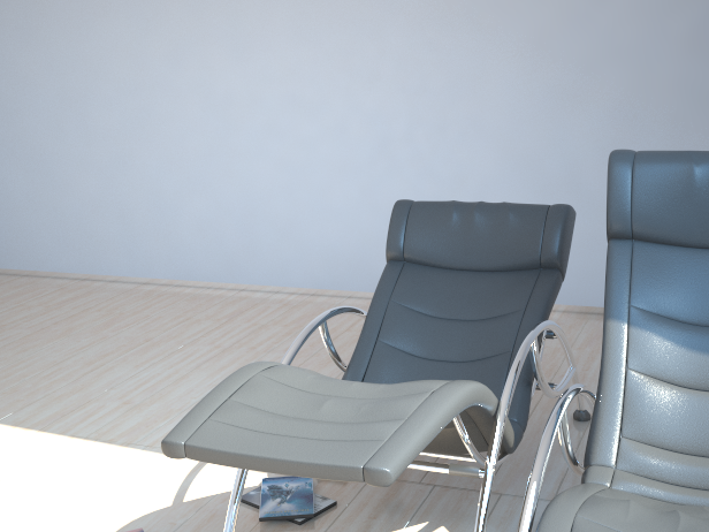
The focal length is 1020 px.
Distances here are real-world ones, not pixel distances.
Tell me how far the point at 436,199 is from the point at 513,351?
2471 mm

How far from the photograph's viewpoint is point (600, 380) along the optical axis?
305 cm

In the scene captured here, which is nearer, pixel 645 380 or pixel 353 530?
pixel 645 380

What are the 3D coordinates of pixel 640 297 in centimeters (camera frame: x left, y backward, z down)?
(-87, -312, 10)

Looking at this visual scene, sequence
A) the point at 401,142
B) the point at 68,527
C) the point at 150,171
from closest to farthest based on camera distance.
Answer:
the point at 68,527 → the point at 401,142 → the point at 150,171

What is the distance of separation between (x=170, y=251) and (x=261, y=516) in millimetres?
3474

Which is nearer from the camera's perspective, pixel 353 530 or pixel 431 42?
pixel 353 530

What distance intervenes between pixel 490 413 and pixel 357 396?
1.43 feet

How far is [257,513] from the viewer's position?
368 centimetres

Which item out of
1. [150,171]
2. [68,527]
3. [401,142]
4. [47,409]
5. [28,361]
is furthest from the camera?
[150,171]

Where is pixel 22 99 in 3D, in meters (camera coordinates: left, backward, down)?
(2.27, -6.98, -1.14)

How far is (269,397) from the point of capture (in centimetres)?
282

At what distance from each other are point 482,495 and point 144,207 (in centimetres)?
441

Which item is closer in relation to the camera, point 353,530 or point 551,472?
point 353,530

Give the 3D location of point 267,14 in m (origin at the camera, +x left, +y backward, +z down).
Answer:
(0.53, -6.13, -1.53)

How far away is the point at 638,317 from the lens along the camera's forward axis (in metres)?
3.09

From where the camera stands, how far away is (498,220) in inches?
159

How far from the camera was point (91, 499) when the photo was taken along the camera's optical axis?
152 inches

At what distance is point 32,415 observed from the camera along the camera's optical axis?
185 inches

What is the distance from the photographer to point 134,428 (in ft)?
14.7

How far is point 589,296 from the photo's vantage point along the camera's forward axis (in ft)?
19.0

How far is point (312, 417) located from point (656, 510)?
0.90 metres

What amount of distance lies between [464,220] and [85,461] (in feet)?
5.91
